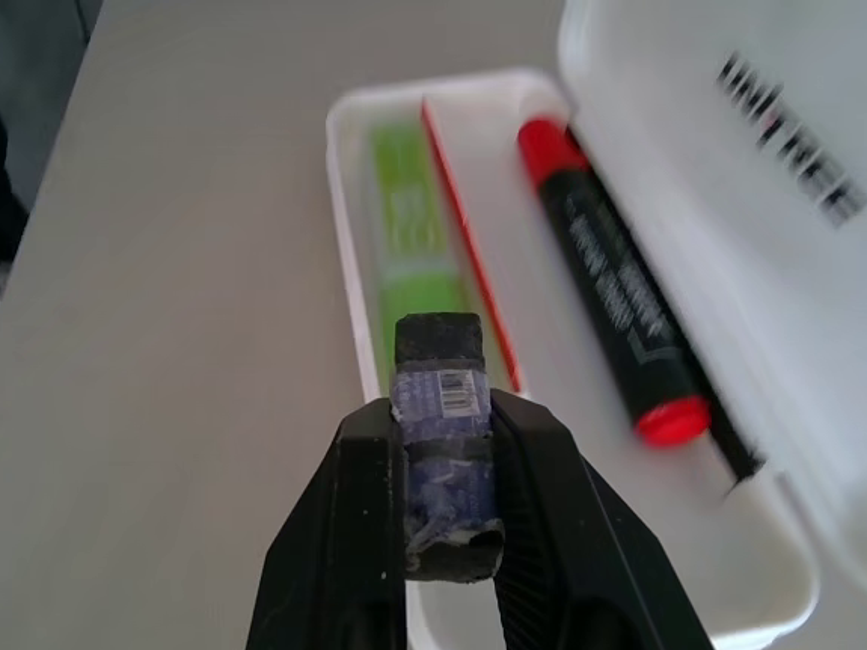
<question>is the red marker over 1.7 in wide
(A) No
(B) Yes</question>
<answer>(A) No</answer>
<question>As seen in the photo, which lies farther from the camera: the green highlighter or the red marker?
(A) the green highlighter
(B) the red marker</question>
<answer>(A) the green highlighter</answer>
